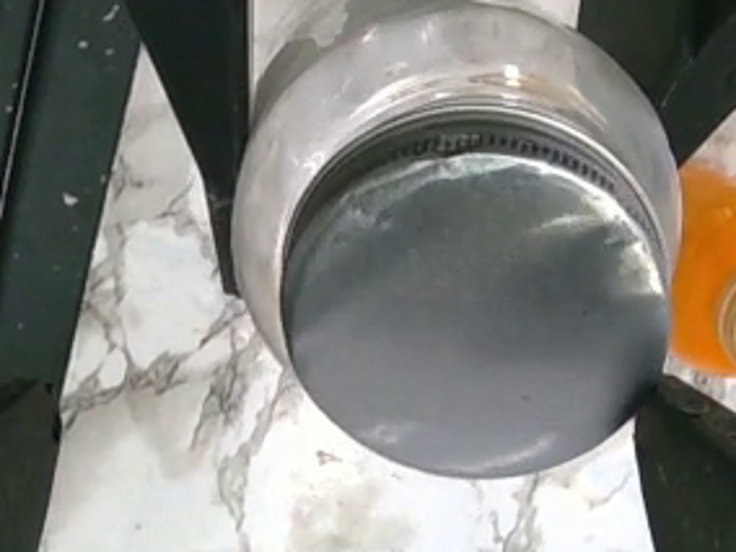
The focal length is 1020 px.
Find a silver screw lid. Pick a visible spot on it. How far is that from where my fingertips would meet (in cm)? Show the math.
Where the fingertips would meet: pixel (341, 399), depth ≈ 14.9 cm
Silver screw lid: pixel (467, 299), depth ≈ 13.8 cm
Forward = object depth - fingertip depth = 13.8 - 14.9 = -1.1 cm
Right of the fingertips ≈ 1.8 cm
Down from the fingertips ≈ -1.5 cm
Straight-line distance = √(forward² + right² + down²) = √((-1.1)² + 1.8² + (-1.5)²) = 2.6 cm
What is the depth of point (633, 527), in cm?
44.7
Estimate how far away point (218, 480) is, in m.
0.42
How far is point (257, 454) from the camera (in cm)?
41.7
